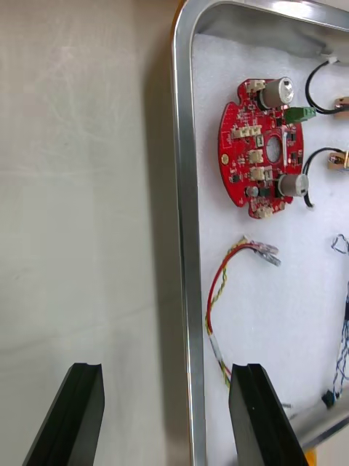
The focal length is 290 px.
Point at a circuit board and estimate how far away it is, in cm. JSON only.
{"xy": [252, 151], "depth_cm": 18.7}
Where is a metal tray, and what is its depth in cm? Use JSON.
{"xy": [310, 30], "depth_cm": 19.3}
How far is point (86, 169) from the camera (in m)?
0.164
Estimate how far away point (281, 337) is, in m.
0.256
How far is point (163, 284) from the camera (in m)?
0.200
